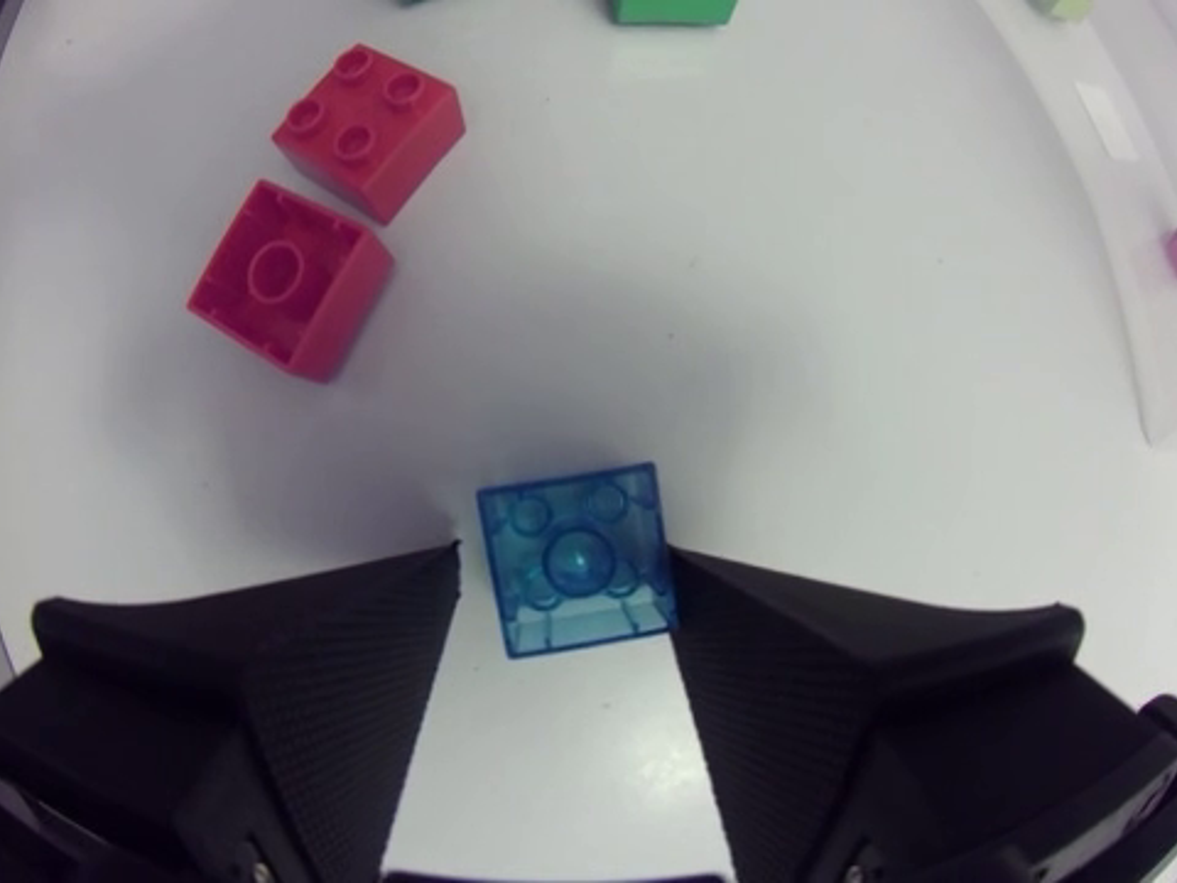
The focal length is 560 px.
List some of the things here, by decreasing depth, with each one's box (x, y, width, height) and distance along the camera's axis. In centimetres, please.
- red toy block: [272, 44, 194, 179], 10.3 cm
- red toy block: [186, 182, 206, 201], 9.8 cm

